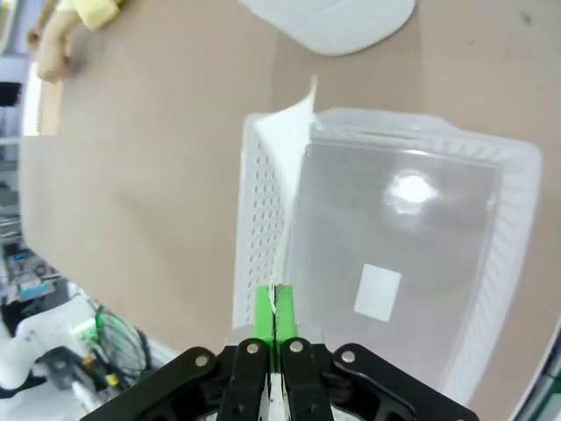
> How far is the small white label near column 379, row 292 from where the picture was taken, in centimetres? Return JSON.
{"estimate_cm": 28.0}
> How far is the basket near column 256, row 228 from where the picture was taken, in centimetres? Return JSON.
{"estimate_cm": 26.8}
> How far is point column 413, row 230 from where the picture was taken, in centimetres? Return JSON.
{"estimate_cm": 25.8}
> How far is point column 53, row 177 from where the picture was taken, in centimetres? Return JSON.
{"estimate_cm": 58.0}
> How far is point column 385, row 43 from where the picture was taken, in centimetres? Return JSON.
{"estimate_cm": 24.5}
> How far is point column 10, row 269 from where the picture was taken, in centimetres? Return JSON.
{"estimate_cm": 215.9}
